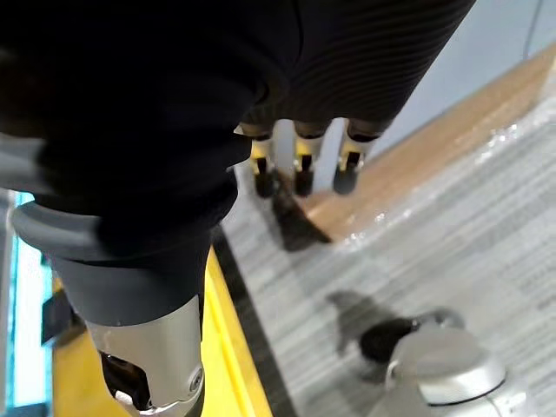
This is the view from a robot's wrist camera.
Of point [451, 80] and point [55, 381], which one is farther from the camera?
point [55, 381]

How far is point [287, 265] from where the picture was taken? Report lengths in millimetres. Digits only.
662

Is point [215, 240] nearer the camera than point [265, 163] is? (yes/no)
No

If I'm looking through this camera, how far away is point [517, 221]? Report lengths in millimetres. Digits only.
493

